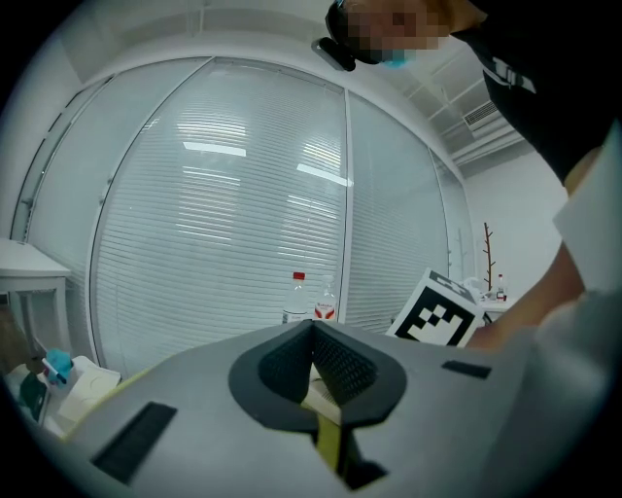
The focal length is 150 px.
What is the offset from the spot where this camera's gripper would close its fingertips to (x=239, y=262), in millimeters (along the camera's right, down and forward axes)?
(-266, -3, 387)

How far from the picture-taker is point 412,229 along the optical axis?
2.720 feet

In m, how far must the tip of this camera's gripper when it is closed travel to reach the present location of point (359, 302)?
0.59

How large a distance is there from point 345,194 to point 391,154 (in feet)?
2.02

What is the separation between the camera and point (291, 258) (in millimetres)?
555

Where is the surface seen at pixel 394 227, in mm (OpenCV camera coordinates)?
(469, -119, 761)

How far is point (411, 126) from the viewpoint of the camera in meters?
1.13

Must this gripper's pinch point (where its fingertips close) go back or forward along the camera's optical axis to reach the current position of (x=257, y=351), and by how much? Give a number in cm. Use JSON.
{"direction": "back", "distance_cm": 5.0}

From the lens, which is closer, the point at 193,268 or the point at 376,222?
the point at 193,268

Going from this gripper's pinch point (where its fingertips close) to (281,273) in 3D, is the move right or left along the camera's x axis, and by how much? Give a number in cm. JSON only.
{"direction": "left", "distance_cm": 12.0}

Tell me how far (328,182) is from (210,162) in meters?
0.52

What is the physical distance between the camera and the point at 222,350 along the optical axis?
0.06m

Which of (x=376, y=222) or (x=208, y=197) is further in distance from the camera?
(x=376, y=222)

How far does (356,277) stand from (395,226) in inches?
15.85

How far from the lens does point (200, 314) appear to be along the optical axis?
42.6cm

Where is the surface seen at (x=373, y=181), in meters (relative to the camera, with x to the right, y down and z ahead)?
(0.353, -0.378, 0.750)

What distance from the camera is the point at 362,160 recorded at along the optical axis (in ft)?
2.44

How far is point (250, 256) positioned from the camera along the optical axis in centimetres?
51.0

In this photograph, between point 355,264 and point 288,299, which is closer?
point 288,299

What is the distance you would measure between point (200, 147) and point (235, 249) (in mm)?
481

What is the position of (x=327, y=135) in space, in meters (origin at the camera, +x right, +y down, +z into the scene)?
(0.087, -0.616, 0.685)

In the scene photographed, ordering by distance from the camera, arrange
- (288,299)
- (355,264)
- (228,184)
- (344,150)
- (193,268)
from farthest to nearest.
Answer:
(344,150) > (355,264) > (228,184) > (193,268) > (288,299)

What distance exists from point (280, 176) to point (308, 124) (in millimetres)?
393

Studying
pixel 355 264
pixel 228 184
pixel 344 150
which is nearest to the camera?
pixel 228 184

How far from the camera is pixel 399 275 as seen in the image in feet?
2.42

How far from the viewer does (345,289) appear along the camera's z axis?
59.0cm

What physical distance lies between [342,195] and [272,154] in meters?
0.37
